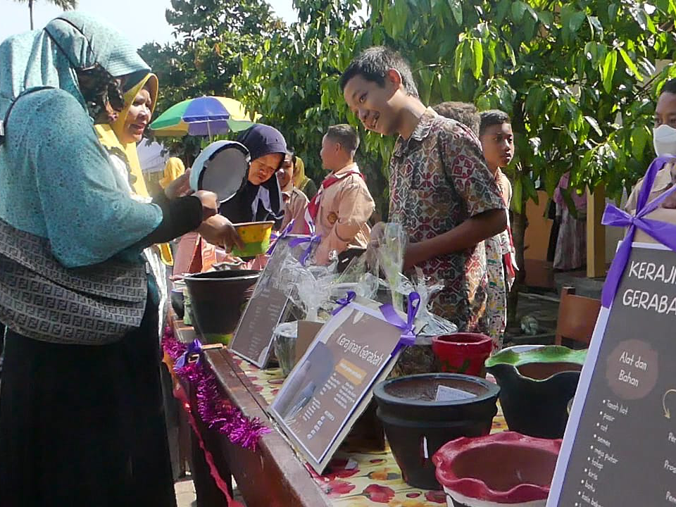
The nearer to the camera, of the fendi patterned handbag located at x=51, y=284 and the purple ribbon on sign located at x=643, y=224, is the purple ribbon on sign.
The black plastic pot located at x=432, y=419 measures 0.2 meters across.
From the look of it, the pink tinsel garland located at x=215, y=400 is 2.4 meters from the camera.
